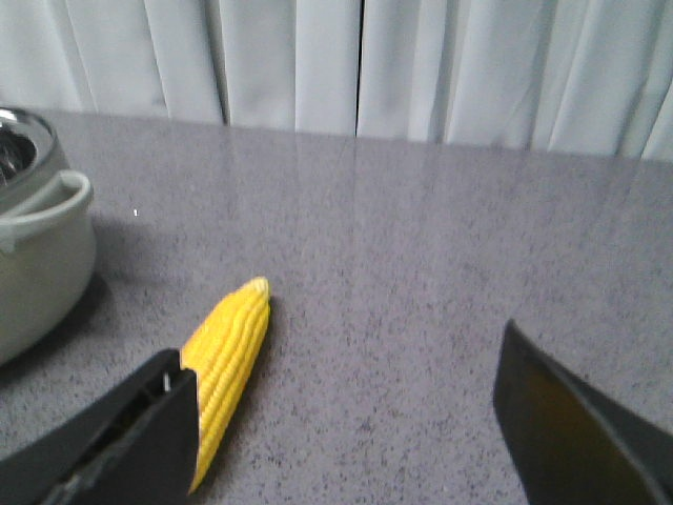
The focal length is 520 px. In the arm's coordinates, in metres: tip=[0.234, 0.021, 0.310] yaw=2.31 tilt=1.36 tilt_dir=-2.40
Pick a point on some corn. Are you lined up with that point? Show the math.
Corn: pixel (226, 352)
Where the gripper would land, going straight down: below the image
Error right in the image ≈ -0.076 m
Error up in the image ≈ 0.164 m
Image right, in the arm's axes = (cos(yaw), sin(yaw)) = (cos(2.31), sin(2.31)) = (-0.674, 0.739)
Image up, in the arm's axes = (-sin(yaw), cos(yaw)) = (-0.739, -0.674)
Move = error right * image right + error up * image up = -0.076 * (-0.674, 0.739) + 0.164 * (-0.739, -0.674) = (-0.070, -0.167) m
Target = tip + move = (0.234, 0.021) + (-0.070, -0.167) = (0.164, -0.146) m
Length of the move = sqrt((-0.070)^2 + (-0.167)^2) = 0.181 m
Lined up (within 0.02 m)? 0.181 >= 0.02, so no
